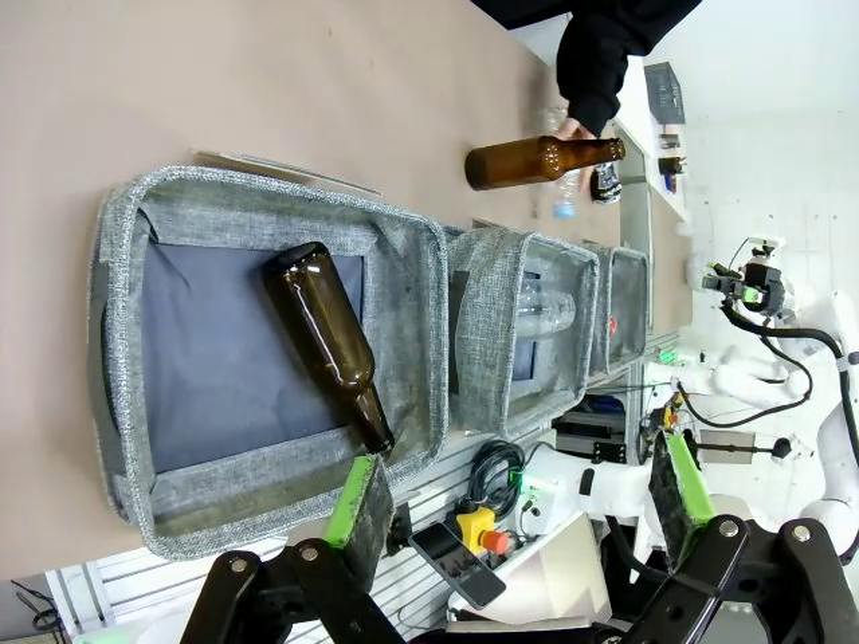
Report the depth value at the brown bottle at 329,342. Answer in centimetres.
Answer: Somewhere near 37.3cm.
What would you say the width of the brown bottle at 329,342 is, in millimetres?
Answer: Best guess: 55mm.
